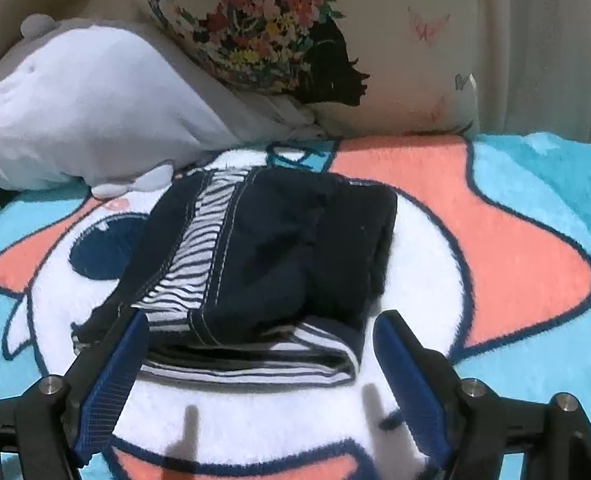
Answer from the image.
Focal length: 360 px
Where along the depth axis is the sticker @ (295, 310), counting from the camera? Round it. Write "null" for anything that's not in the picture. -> null
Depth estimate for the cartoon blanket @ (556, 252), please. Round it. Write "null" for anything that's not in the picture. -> 8 inches
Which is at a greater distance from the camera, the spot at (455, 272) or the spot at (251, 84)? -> the spot at (251, 84)
